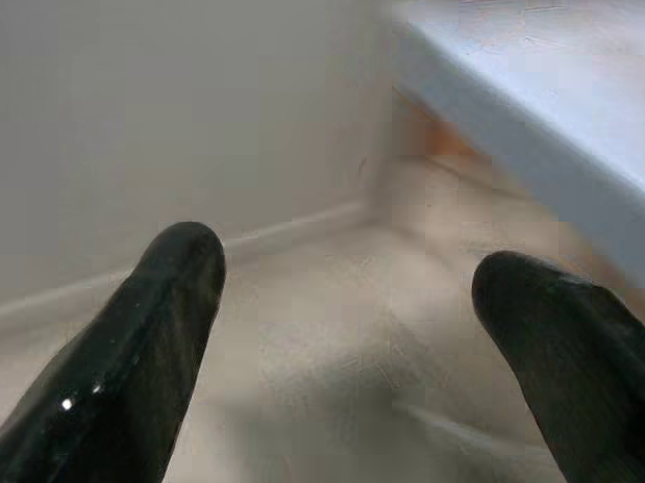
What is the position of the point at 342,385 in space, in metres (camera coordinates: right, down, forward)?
(0.040, 0.304, 0.891)

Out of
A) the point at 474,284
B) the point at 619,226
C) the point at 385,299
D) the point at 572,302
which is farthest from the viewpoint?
the point at 385,299

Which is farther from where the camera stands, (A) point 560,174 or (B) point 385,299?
(B) point 385,299

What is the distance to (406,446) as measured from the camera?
32.51 inches

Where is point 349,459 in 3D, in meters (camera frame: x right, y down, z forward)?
(0.051, 0.419, 0.811)

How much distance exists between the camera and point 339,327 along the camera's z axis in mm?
979

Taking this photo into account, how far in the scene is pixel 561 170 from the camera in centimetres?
23.5

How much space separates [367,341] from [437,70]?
73.7 centimetres

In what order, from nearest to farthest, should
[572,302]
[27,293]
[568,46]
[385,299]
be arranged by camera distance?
[572,302]
[568,46]
[27,293]
[385,299]

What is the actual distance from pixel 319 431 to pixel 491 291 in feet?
2.709

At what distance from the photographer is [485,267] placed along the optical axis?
0.100 m

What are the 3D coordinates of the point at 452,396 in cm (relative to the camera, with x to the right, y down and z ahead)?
(27.1, 32.4, 88.2)

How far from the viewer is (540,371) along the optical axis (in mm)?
77

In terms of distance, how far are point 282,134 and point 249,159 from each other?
79mm

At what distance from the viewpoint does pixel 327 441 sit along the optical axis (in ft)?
2.713

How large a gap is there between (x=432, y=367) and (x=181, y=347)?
36.33 inches

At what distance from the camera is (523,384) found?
0.082 metres

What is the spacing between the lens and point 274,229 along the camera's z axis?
937mm

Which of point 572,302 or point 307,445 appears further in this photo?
point 307,445

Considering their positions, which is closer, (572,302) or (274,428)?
(572,302)

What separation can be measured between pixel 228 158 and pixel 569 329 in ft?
2.528

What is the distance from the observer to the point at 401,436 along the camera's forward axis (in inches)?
32.82

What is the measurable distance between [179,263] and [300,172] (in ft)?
2.622
